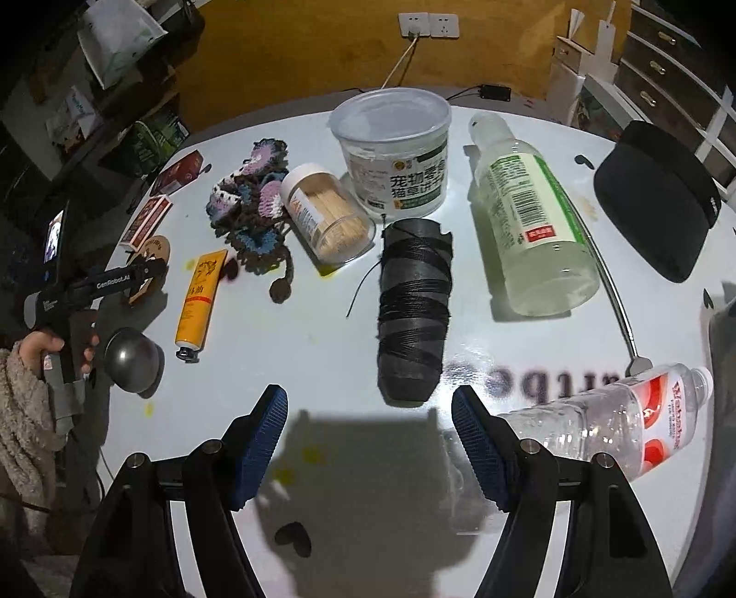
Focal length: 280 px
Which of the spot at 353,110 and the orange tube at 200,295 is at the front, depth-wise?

spot at 353,110

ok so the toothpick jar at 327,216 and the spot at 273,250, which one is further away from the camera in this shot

spot at 273,250

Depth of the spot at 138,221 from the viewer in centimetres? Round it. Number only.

28

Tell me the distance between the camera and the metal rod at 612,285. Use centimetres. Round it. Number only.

17

